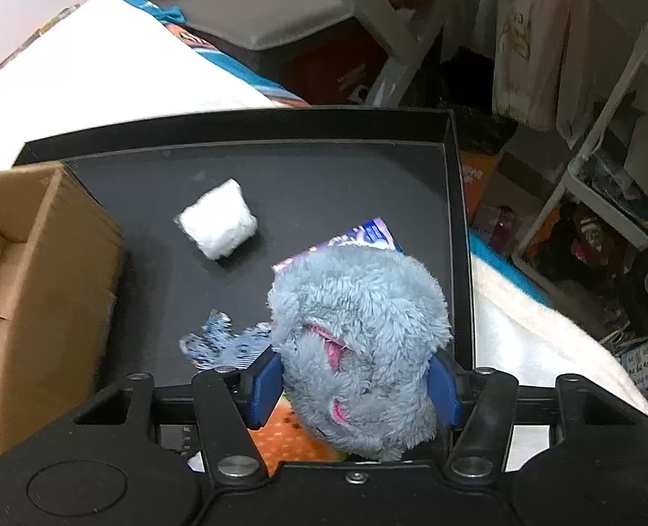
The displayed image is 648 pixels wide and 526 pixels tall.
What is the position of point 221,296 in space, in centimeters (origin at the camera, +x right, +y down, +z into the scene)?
(-6.7, 2.2, 25.3)

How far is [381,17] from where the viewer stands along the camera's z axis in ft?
1.491

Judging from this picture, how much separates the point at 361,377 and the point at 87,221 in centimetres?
18.6

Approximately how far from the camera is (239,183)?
29.0 cm

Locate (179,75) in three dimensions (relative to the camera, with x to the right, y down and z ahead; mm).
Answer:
(-153, -192, 361)

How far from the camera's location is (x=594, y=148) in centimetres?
42.5

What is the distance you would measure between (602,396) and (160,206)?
301 millimetres

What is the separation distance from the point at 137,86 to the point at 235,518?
44.0 centimetres

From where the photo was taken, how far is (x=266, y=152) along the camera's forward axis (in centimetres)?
29.9

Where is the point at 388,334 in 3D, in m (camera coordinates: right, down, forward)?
(0.020, 0.022, 0.121)

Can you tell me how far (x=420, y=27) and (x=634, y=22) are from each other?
1.068 feet

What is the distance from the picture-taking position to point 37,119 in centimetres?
38.5

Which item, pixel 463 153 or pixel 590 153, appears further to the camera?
pixel 463 153

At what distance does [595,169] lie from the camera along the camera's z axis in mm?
463

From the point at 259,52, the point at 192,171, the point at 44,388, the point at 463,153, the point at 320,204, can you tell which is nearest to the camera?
the point at 44,388

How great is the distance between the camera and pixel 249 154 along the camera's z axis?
300 millimetres

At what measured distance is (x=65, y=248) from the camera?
189mm

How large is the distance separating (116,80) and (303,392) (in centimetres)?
43.5

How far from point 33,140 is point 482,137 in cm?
61.1

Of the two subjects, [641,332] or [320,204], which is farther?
[641,332]

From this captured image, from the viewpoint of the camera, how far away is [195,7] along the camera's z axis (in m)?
0.514

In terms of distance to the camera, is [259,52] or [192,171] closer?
[192,171]

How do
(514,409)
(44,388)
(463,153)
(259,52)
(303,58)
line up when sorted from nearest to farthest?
(514,409), (44,388), (259,52), (303,58), (463,153)
